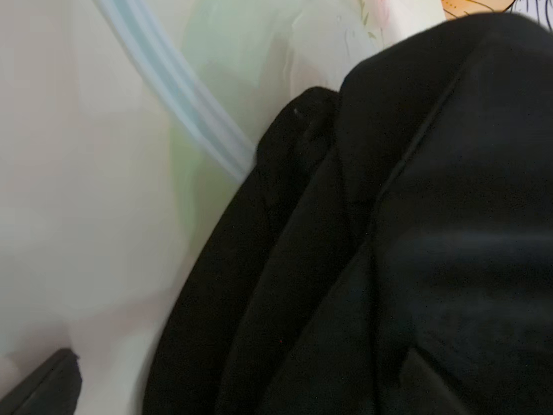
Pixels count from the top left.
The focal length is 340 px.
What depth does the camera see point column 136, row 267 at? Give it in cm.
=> ~11.0 centimeters
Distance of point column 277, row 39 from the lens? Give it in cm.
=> ~16.1 centimeters
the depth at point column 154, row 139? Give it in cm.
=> ~11.3 centimeters
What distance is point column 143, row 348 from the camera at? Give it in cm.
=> ~11.3 centimeters
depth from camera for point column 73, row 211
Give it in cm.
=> ~9.4 centimeters
